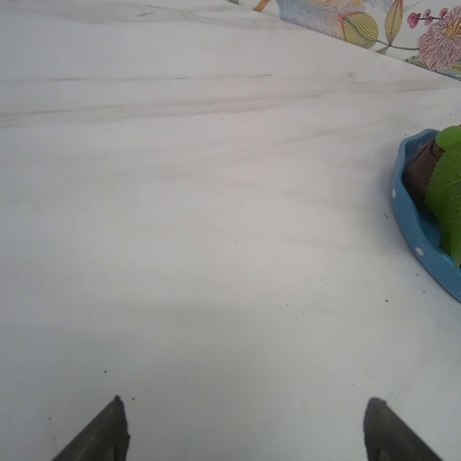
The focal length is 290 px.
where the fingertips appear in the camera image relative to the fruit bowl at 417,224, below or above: below
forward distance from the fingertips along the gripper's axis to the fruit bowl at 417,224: 14.0 centimeters
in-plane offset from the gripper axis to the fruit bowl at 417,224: 12.7 centimeters to the right / 0.6 centimeters up
